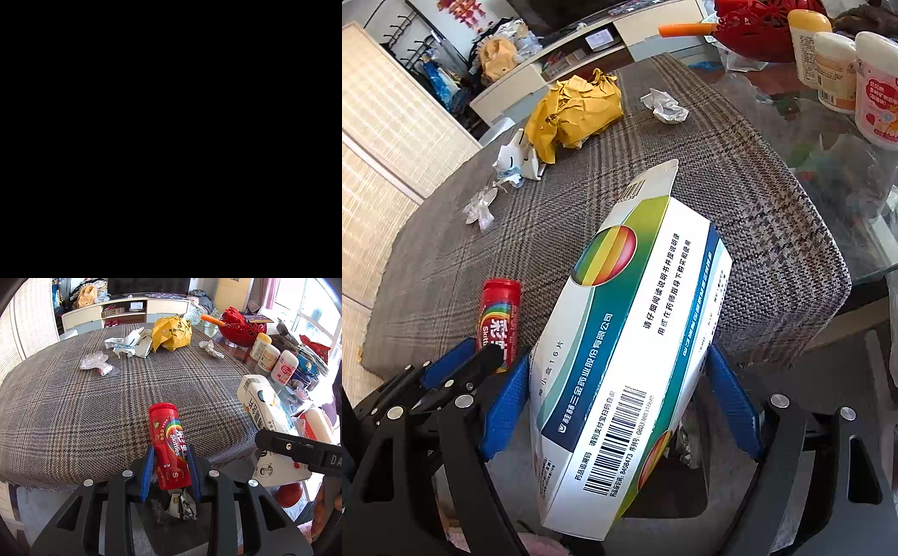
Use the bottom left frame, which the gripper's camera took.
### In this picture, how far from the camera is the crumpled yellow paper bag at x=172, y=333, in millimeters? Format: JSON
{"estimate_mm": 233}

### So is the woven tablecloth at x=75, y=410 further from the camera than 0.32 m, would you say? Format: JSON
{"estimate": false}

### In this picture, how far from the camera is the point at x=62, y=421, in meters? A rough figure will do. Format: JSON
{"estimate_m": 0.15}

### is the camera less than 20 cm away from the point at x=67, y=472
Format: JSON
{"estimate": true}

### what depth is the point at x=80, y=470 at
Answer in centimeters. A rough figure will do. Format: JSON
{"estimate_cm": 12}

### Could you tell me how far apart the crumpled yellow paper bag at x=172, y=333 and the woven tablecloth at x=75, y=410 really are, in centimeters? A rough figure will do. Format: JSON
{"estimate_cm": 23}

